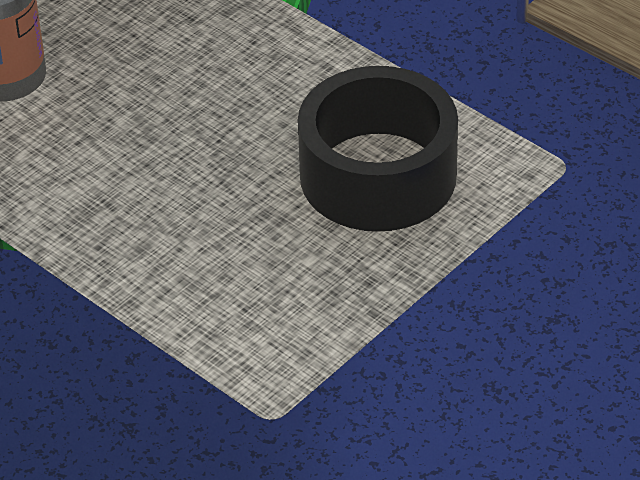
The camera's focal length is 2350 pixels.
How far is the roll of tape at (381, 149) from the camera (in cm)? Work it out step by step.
Physical size ≈ 9.6 cm
Edges: (299, 149), (457, 149)
Apparent size = 457 - 299 = 158 px
Depth = focal length × physical size / apparent size = 2350 × 9.6 / 158 = 142.8 cm
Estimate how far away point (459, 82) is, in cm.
292.4
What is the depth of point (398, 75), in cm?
145.9
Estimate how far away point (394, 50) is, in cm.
296.8
